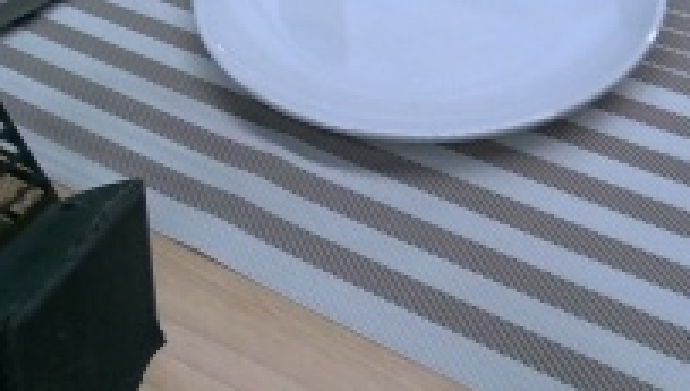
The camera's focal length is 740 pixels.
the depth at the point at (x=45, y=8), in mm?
354 millimetres
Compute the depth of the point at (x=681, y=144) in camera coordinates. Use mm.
268 millimetres
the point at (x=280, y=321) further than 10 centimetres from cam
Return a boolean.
true
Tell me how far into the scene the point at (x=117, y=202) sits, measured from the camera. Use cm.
8.5 centimetres
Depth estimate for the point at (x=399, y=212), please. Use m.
0.260 metres
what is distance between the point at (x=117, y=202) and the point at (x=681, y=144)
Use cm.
23.7 centimetres
